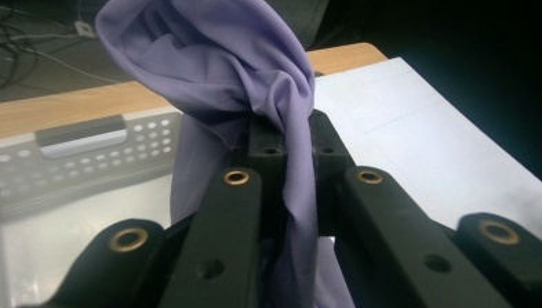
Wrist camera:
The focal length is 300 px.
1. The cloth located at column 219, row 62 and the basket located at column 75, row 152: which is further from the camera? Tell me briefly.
The basket is the more distant one.
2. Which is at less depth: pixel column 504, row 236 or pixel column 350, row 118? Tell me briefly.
That's pixel column 504, row 236.
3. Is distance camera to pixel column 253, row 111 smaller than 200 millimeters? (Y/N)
Y
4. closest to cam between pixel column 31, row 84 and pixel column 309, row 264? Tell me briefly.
Pixel column 309, row 264, it seems.
